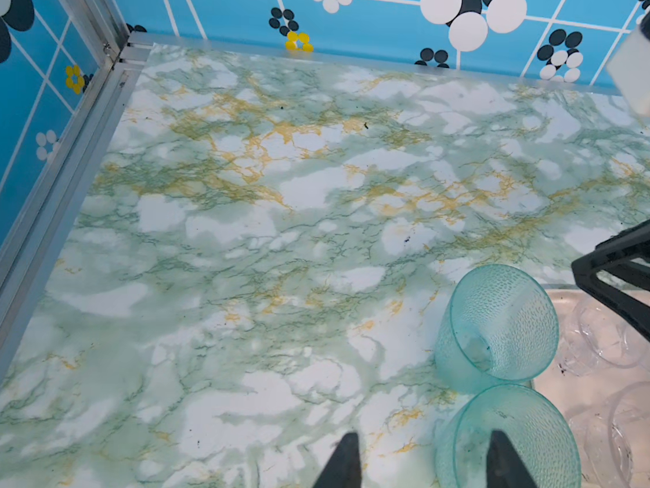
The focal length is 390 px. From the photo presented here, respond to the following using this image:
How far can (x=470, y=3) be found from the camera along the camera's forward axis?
1.572 feet

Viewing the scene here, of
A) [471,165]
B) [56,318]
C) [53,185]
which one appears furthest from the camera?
[53,185]

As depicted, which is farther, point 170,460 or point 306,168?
point 306,168

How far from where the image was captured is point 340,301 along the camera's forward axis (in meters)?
0.387

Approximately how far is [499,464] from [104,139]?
51.7 cm

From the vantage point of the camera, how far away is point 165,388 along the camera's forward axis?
0.365 m

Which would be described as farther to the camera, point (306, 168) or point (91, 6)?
point (91, 6)

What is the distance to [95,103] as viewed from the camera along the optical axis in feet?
1.826

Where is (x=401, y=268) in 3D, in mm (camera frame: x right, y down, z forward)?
(83, 22, 398)

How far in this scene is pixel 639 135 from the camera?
1.520ft

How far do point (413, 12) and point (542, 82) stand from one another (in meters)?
0.223

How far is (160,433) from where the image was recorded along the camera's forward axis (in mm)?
351

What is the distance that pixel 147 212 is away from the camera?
0.443 m

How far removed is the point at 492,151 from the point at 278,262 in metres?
0.289

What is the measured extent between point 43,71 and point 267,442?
0.455 meters

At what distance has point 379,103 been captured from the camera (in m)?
0.502

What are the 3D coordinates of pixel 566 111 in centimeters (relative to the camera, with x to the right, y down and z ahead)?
(34.3, -17.7, 48.7)

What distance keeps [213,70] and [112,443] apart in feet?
1.283

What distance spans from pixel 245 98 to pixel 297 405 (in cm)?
34.3

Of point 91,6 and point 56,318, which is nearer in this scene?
point 56,318

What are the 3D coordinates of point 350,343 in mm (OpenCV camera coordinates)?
(29, 84, 368)

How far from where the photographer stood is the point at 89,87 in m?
0.586

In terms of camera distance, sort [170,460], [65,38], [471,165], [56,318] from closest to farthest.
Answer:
[170,460]
[56,318]
[471,165]
[65,38]
